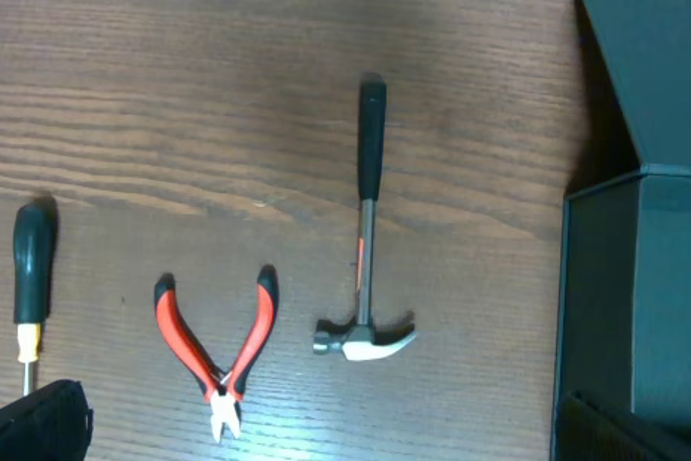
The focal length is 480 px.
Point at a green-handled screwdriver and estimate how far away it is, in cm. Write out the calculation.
Position in the image: (34, 225)
Endpoints: (34, 200), (34, 362)
Size in pixels = 362 − 200 = 162 px
Actual size ≈ 10.4 cm
Distance = focal length × actual size ÷ size in pixels = 480 × 10.4 ÷ 162 = 30.8 cm
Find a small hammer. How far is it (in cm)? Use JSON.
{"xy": [352, 338], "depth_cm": 30.4}
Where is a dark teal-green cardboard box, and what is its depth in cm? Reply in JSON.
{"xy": [675, 345], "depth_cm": 31.3}
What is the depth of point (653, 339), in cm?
31.3
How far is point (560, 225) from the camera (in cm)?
32.2
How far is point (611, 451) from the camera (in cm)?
7.8
